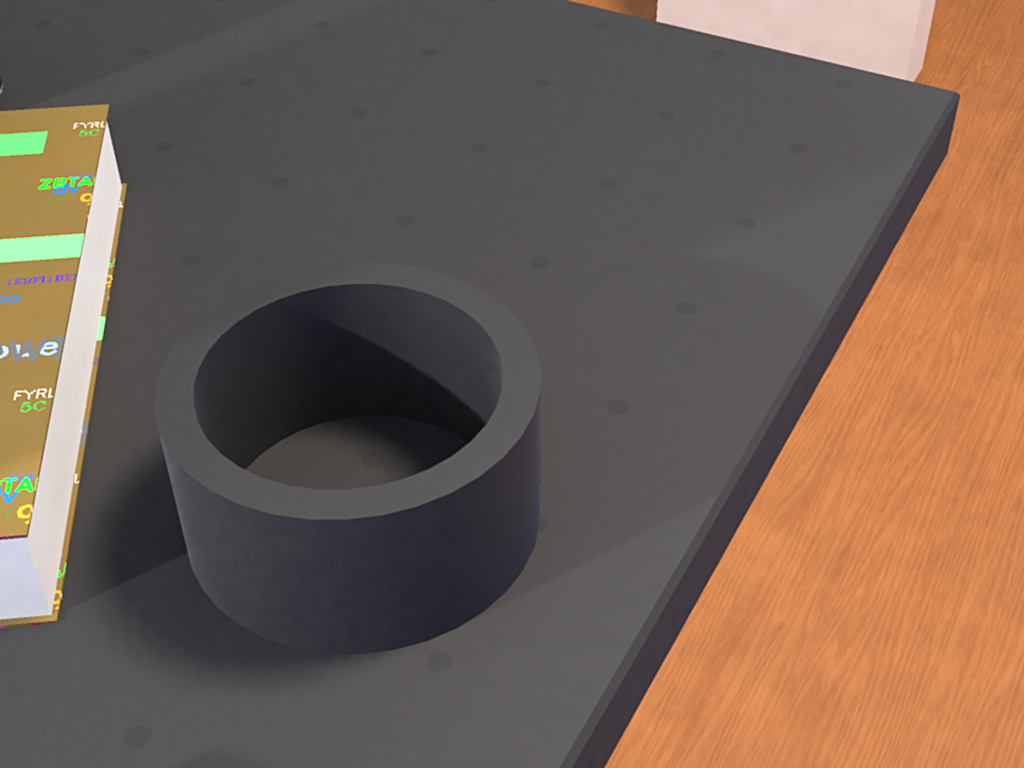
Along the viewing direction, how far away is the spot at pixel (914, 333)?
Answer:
1.635 m
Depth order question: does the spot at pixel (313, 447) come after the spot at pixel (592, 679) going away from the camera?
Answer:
Yep
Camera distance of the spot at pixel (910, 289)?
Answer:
1.694 m
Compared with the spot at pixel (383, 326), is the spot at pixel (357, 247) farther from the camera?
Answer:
Yep
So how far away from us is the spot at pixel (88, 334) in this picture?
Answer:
0.430 m
